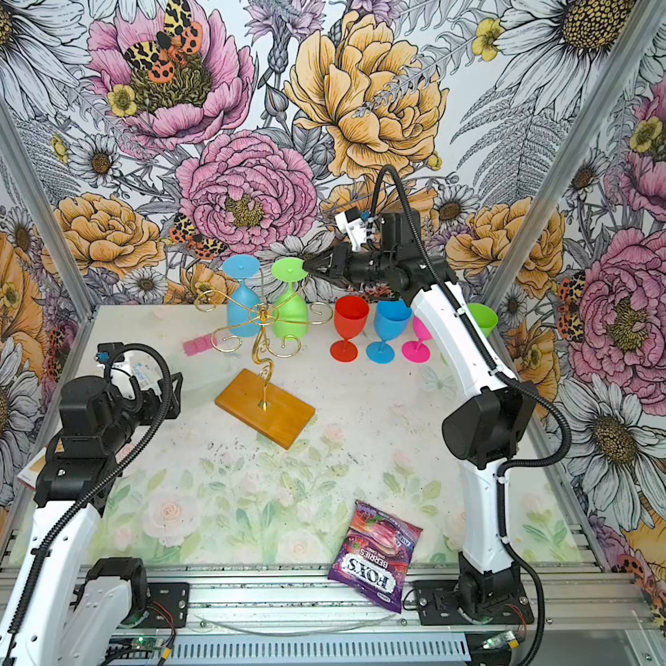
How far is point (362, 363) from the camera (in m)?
1.12
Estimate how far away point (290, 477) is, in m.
0.92
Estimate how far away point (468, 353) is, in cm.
58.8
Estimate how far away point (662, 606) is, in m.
0.74
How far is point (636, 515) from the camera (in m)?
0.79
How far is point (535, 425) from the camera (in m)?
1.06
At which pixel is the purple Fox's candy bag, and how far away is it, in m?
(372, 559), 0.786 m
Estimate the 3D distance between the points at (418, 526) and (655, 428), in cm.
45.2
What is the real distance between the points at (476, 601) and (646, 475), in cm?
40.6
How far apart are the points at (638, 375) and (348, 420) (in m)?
0.56
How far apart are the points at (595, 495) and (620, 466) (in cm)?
10.2
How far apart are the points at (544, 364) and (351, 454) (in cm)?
54.9
